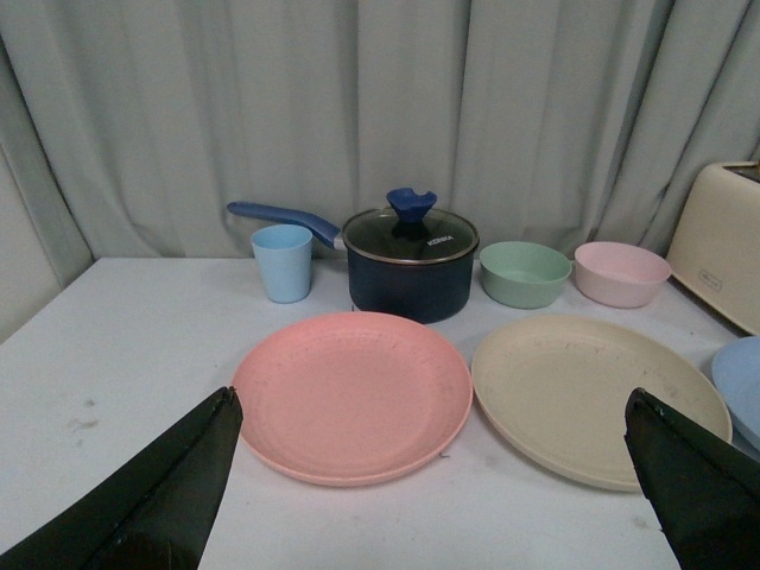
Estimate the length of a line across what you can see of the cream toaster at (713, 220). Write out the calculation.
Actual size ≈ 18.5 cm
Opposite edges: (713, 164), (713, 308)
Size in pixels = 308 − 164 = 144 px
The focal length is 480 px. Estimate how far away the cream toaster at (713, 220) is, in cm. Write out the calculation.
Distance from the camera = focal length × actual size ÷ size in pixels = 480 × 18.5 ÷ 144 = 61.7 cm
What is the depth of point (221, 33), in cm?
53.4
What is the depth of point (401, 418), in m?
0.443
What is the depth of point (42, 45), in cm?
52.8
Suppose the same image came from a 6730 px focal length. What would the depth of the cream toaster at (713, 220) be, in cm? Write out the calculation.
Distance from the camera = focal length × actual size ÷ size in pixels = 6730 × 18.5 ÷ 144 = 864.6 cm
